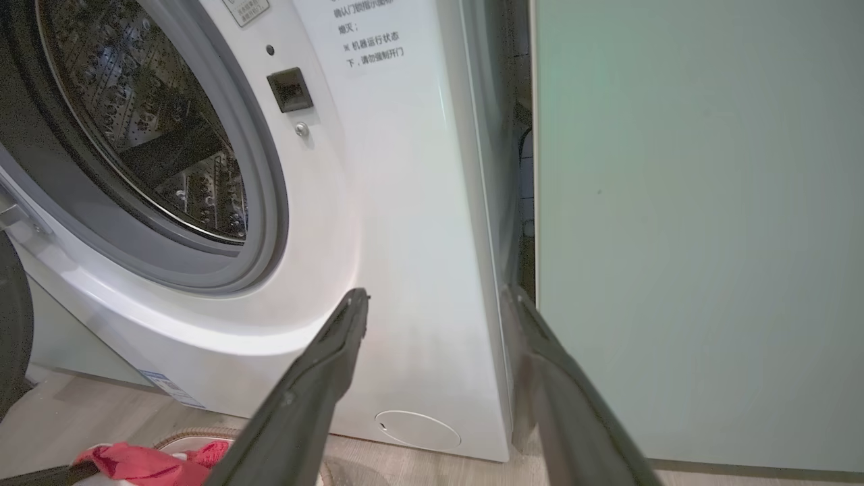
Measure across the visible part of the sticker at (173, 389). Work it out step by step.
Real size ≈ 11.0 cm
Opposite edges: (147, 370), (197, 407)
Size in pixels = sqrt((197 - 147)^2 + (407 - 370)^2) = 62 px
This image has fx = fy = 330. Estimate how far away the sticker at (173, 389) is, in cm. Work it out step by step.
Depth = focal length * real size / size in pixels = 330 * 11.0 / 62 = 58.5 cm
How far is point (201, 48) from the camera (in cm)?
18.9
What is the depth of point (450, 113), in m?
0.165
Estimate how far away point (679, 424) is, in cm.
29.3
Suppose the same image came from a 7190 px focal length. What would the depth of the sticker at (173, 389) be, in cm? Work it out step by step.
Depth = focal length * real size / size in pixels = 7190 * 11.0 / 62 = 1275.6 cm
